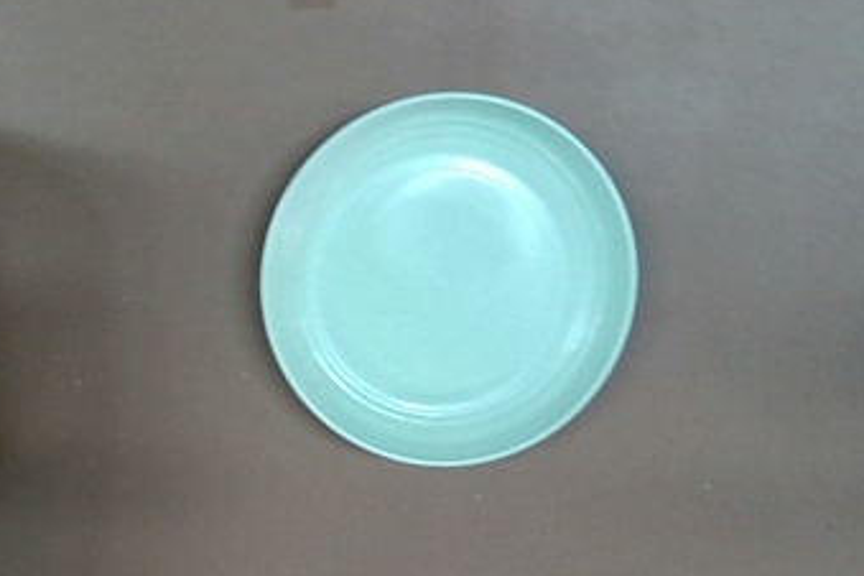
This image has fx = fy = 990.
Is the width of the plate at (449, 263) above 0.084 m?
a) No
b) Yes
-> b
